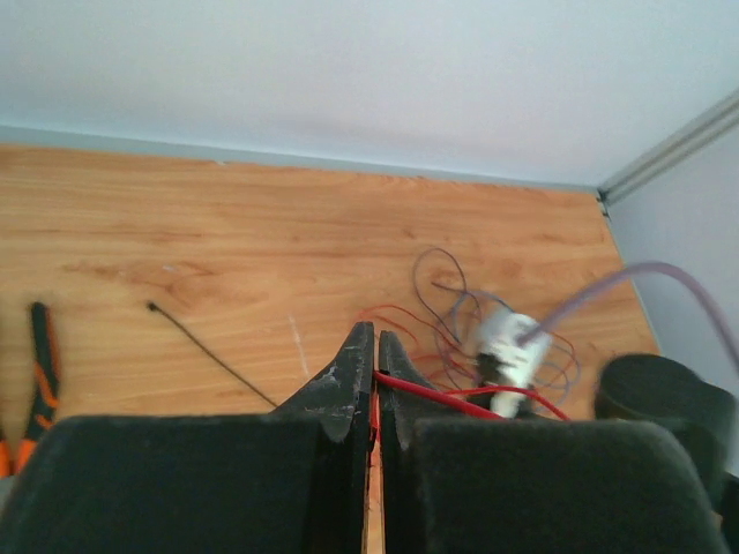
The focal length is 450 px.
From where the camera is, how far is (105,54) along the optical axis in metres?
0.387

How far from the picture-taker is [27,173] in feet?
1.374

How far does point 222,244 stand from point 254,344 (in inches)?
4.43

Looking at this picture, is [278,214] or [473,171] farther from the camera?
[473,171]

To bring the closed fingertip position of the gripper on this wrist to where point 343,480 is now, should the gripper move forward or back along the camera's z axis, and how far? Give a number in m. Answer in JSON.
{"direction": "back", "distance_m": 0.100}

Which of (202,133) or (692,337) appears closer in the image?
(202,133)

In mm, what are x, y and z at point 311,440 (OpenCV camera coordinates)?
(-5, 13, 37)

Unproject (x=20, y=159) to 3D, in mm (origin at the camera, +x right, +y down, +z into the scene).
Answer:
(-337, -115, 421)

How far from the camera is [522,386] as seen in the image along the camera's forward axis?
29.1cm

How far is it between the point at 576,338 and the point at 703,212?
0.999 feet

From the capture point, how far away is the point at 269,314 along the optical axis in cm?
46.1

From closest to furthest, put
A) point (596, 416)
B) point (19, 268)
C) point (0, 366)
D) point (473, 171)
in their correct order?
point (596, 416) < point (0, 366) < point (19, 268) < point (473, 171)

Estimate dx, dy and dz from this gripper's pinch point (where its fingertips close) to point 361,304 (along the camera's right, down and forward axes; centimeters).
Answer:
(-1.6, 0.7, 36.1)

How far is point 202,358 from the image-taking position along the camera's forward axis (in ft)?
1.372

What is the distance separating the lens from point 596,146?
0.688 meters

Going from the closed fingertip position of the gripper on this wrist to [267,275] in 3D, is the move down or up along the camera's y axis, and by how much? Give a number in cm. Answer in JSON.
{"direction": "up", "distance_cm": 2.5}

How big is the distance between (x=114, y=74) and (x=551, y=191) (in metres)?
0.623

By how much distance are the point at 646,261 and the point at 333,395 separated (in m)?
0.841

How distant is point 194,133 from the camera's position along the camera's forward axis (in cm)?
49.1

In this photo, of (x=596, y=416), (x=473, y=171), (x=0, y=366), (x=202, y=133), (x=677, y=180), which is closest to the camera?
(x=596, y=416)

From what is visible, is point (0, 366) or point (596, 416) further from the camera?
point (0, 366)

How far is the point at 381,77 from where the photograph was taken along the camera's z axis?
47.2 centimetres

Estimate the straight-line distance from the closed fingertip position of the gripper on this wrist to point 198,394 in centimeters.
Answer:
31.3

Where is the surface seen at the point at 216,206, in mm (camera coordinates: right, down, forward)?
(-173, -81, 485)

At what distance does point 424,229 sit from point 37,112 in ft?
1.415

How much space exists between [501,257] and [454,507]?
2.051ft

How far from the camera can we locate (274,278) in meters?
0.479
